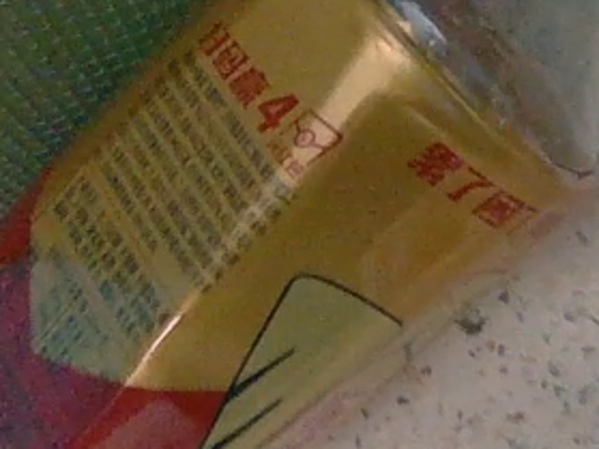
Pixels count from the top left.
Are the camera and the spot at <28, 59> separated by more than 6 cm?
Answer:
yes
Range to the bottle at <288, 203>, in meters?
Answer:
0.116 m
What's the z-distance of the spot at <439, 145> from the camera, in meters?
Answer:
0.110 m
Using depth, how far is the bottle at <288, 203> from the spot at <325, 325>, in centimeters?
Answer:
2.0 cm
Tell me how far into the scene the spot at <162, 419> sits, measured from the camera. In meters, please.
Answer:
0.131 m
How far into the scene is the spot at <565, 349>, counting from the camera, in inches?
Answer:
6.1 in
